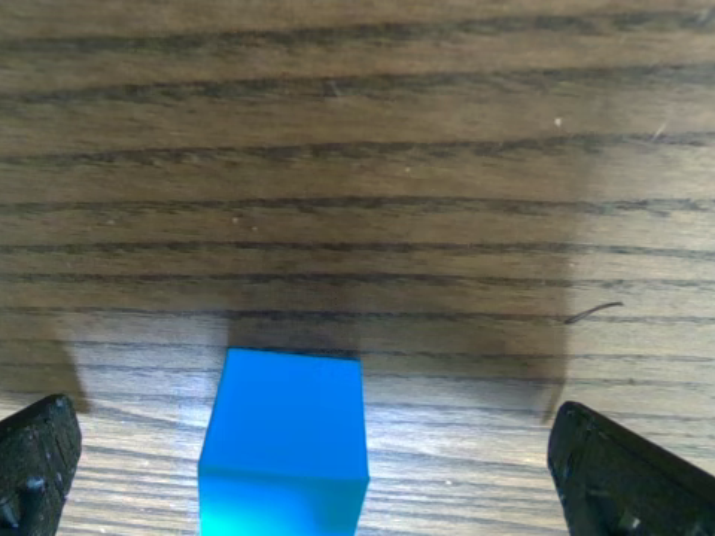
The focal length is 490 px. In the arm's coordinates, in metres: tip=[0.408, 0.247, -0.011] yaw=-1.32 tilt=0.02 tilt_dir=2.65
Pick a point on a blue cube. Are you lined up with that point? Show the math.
Blue cube: at (285, 466)
Where the gripper would land: (312, 408)
Offset right in the picture ≈ -0.004 m
Offset up in the picture ≈ 0.014 m (measured in the arm's xy plane; from this camera angle, the point appears below the landing spot)
Picture right, in the arm's axes = (cos(yaw), sin(yaw)) = (cos(-1.32), sin(-1.32)) = (0.248, -0.969)
Picture up, in the arm's axes = (-sin(yaw), cos(yaw)) = (0.969, 0.248)
Move = offset right × picture right + offset up × picture up = -0.004 × (0.248, -0.969) + 0.014 × (0.969, 0.248) = (0.013, 0.007) m
Goal = tip + move = (0.408, 0.247) + (0.013, 0.007) = (0.421, 0.254) m
Distance to move = √(0.013² + 0.007²) = 0.015 m
Lined up (within 0.02 m)? 0.015 < 0.02, so yes
